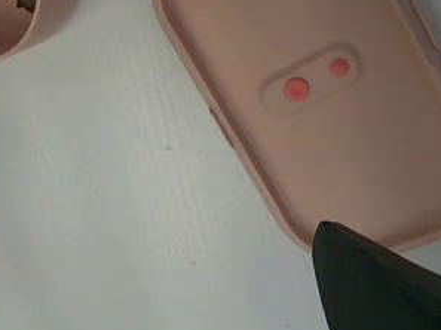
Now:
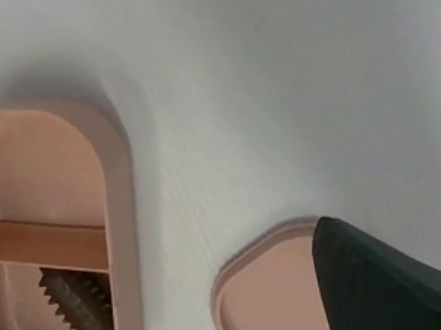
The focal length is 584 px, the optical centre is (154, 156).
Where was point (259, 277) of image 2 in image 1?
out of view
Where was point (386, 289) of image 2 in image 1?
on the gripper
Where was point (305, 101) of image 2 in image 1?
out of view
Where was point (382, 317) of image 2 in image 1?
on the gripper
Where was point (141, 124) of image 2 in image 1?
out of view
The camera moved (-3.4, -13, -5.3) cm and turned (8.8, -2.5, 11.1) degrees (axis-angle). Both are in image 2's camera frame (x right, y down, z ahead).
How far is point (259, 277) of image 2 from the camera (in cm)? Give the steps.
In image 1: out of view, so can't triangulate
Depth by eye ~ 32.2 cm
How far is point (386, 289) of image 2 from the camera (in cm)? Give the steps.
In image 1: it moves with the camera, so can't triangulate
Depth by eye ~ 10.6 cm
